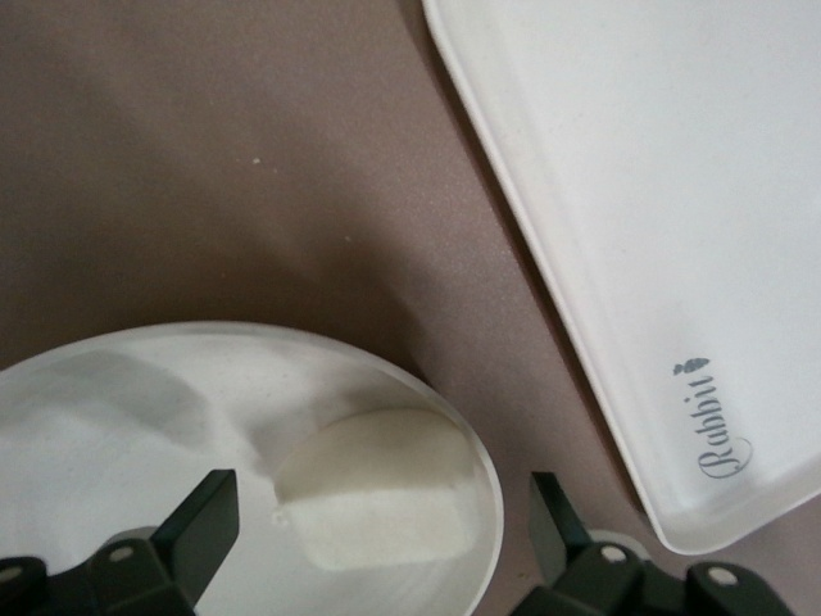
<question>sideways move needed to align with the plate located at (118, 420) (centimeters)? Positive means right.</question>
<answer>-8.1</answer>
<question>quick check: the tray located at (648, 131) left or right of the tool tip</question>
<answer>right</answer>
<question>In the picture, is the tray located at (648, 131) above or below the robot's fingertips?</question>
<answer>above</answer>
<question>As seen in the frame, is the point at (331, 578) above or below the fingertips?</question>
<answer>below</answer>
